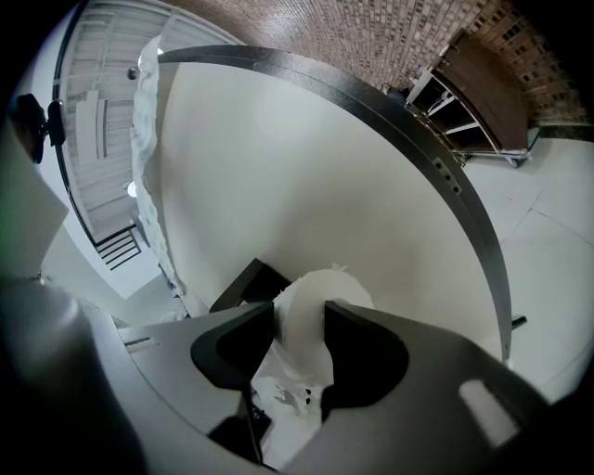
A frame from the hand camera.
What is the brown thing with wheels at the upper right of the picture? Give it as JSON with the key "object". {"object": "cart"}
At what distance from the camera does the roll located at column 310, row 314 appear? 83 millimeters
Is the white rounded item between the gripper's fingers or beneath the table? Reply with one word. Between
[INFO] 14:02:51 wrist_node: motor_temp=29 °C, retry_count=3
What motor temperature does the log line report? The log line reports a motor temperature of 29 °C.
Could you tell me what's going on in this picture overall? A gripper with black fingers is holding a white, rounded, paper-like item over a white tabletop with a dark edge. A ruffled white strip runs along the left side of the table. A brick wall, a brown cart on wheels and a pale floor can be seen around it.
